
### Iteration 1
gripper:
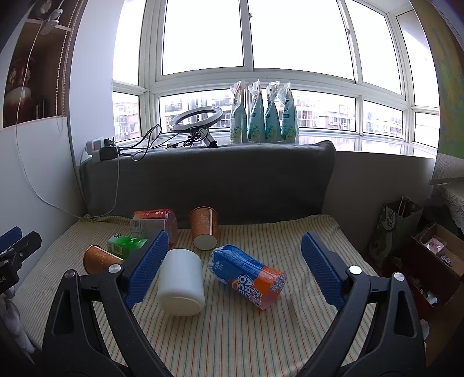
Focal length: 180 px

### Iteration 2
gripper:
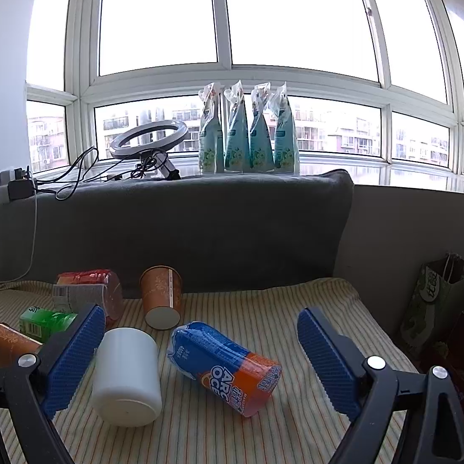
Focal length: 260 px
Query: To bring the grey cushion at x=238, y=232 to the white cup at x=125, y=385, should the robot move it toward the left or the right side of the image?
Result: Left
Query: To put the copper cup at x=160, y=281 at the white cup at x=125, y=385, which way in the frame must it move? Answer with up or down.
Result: Down
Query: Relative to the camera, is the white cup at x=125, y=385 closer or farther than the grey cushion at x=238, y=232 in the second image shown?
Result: Closer
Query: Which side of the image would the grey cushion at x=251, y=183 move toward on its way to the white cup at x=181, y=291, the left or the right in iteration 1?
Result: Left
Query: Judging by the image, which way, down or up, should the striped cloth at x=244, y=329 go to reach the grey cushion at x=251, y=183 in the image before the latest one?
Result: Up
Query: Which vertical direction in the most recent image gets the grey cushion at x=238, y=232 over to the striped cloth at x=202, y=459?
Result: Down
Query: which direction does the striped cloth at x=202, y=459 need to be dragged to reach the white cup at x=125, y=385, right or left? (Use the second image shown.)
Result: Left
